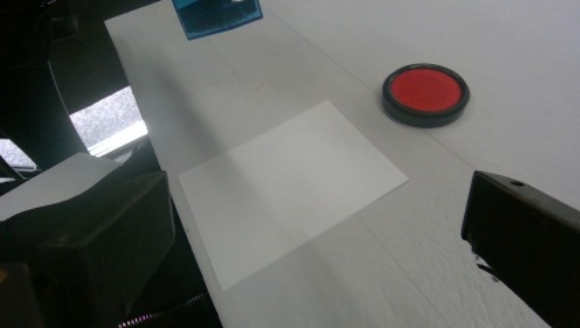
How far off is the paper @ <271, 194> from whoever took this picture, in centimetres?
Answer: About 22.4 cm
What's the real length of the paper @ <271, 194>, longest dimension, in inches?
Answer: About 5.7 in
